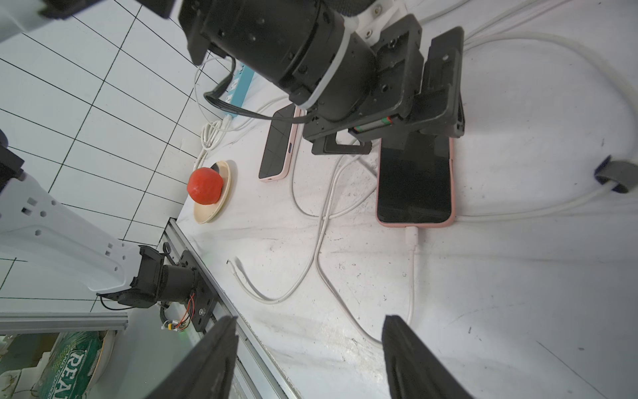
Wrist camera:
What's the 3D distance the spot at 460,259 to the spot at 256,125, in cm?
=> Approximately 47.6 cm.
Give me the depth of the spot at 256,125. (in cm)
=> Approximately 53.3 cm.
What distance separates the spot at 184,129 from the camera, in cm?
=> Approximately 67.4 cm.
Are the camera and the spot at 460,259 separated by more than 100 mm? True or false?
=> True.
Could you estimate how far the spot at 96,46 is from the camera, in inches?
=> Approximately 20.2 in.
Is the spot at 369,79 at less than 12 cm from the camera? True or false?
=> False.
